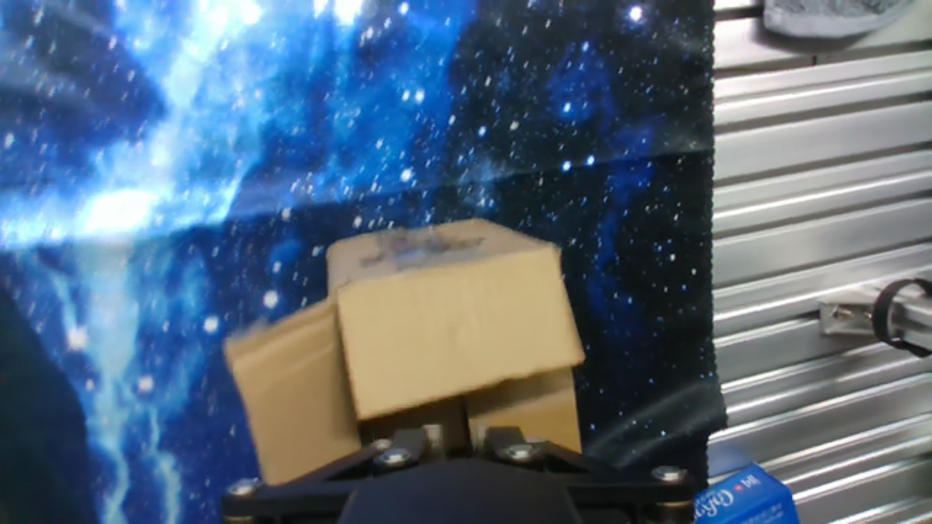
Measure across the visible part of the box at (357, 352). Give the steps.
Real span ≈ 15.5 cm
Edge pixels: (229, 367), (576, 329)
Span in pixels = √((576 - 229)² + (367 - 329)²) = 349 px
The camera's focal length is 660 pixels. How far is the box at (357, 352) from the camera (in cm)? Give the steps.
Depth = focal length × real span / span in pixels = 660 × 15.5 / 349 = 29.3 cm
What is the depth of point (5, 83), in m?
0.37
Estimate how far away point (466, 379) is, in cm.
30.5
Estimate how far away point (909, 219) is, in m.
0.55
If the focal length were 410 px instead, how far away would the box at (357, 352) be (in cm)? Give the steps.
Depth = focal length × real span / span in pixels = 410 × 15.5 / 349 = 18.2 cm
